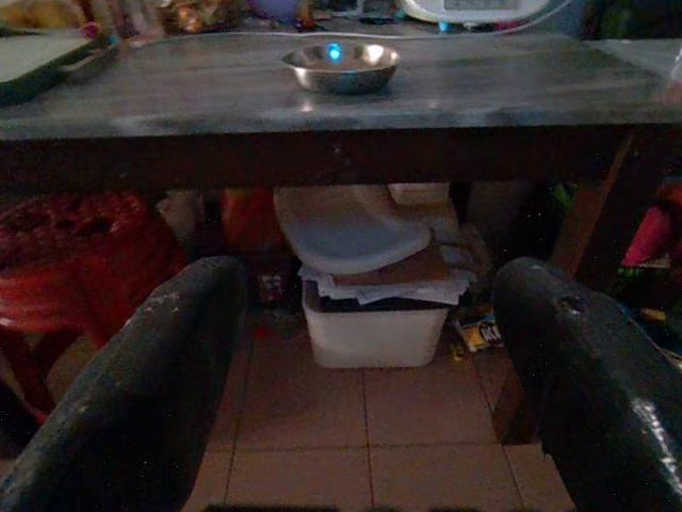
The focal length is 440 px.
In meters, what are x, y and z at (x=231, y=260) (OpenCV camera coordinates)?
(-0.024, 0.001, 0.093)

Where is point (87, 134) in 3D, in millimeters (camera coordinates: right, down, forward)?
(-254, -122, 427)

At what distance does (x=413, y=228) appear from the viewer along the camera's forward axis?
1.023 m

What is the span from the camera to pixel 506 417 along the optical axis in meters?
0.883

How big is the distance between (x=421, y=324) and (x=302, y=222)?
36.8 centimetres

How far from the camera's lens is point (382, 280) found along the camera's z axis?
0.918 meters

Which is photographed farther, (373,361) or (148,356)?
(373,361)

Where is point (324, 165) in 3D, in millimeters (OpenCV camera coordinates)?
(-21, -100, 472)

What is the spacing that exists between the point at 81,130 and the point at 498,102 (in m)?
0.417

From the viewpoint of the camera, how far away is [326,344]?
3.266 feet

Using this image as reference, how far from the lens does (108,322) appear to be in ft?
2.284

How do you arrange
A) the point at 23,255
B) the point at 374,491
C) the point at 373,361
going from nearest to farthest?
the point at 23,255
the point at 374,491
the point at 373,361

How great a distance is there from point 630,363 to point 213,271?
7.2 cm

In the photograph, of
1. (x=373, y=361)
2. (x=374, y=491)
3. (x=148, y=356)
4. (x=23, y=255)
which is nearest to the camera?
(x=148, y=356)

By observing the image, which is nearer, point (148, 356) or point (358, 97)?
point (148, 356)

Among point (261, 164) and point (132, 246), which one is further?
point (132, 246)

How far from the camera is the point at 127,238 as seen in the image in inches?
26.56

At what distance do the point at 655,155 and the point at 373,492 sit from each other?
0.734 metres

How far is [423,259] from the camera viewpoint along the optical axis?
37.98 inches

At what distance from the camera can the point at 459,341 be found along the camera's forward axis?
1.126 metres

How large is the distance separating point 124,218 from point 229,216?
18.45 inches

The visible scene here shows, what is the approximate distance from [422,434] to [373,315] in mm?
278

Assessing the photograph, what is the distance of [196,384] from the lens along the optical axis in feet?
0.233
